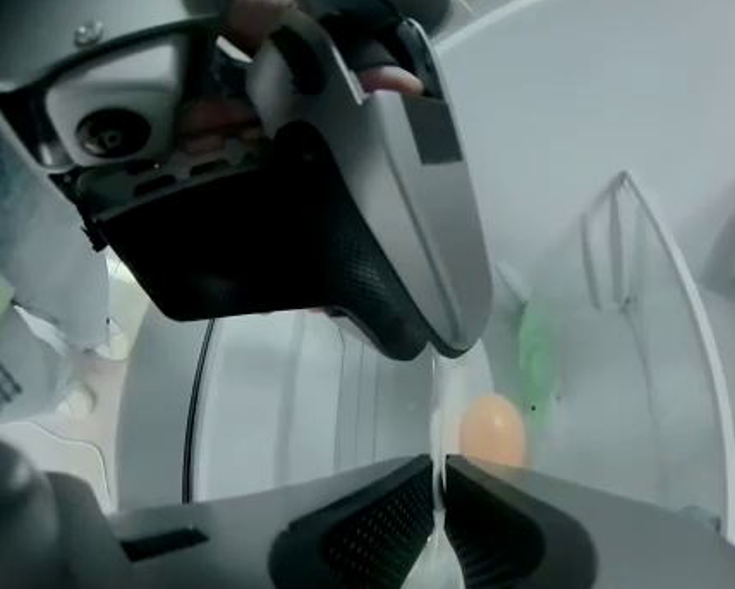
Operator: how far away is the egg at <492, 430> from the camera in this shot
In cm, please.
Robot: 12
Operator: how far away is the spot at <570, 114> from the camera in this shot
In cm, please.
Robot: 13
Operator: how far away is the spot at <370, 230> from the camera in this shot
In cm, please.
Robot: 8
